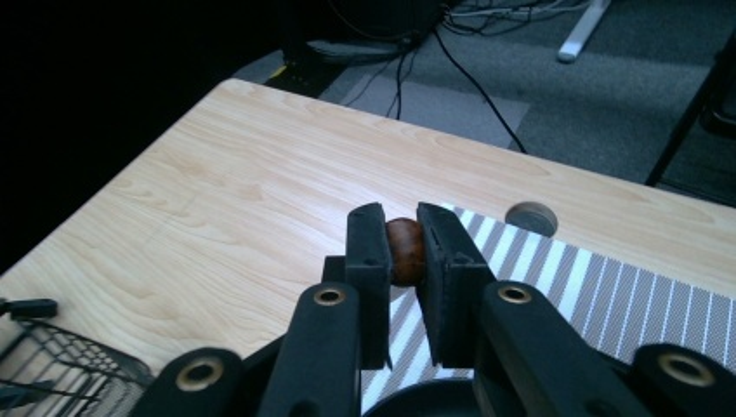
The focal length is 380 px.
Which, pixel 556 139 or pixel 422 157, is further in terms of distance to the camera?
pixel 556 139

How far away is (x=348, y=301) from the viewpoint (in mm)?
67

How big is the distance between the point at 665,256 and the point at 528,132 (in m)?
1.055

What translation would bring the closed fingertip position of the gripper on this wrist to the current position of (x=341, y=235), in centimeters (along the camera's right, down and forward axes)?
(-3.8, 2.3, 30.2)

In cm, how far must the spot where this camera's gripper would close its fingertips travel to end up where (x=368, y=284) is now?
4.0

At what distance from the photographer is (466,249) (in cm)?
8.1

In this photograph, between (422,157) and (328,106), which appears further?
(328,106)

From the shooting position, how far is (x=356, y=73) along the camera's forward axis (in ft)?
5.559

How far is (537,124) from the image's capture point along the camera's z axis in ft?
4.308

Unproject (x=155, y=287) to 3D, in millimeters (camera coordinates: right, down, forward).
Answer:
(-239, 90, 424)

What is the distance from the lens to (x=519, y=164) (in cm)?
42.3

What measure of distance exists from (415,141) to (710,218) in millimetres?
301

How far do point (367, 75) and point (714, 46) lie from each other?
1303 mm

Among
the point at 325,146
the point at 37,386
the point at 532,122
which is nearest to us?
the point at 37,386

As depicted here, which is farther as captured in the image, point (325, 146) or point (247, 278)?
point (325, 146)

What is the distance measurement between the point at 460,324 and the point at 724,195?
142.3cm

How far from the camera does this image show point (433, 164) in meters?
0.448

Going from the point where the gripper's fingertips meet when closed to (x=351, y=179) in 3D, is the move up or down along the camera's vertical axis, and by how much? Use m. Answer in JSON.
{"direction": "up", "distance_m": 0.041}

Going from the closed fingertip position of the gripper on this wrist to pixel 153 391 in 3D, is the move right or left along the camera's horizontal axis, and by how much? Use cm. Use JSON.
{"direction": "left", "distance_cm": 3.8}

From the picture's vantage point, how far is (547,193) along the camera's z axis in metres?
0.393

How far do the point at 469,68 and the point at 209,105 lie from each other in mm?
1238

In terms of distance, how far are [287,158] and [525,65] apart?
4.424 feet

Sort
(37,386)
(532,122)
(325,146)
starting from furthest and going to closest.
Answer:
(532,122), (325,146), (37,386)

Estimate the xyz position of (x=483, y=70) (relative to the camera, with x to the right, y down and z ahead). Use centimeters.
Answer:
(47.5, -56.4, 154.0)

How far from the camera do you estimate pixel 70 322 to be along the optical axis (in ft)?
1.380

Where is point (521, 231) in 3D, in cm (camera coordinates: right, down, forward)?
(15.3, 2.4, 37.3)

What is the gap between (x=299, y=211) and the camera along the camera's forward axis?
0.446 meters
